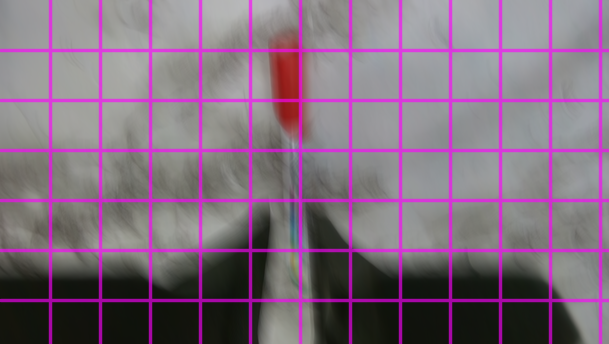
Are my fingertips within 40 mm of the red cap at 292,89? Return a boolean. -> false
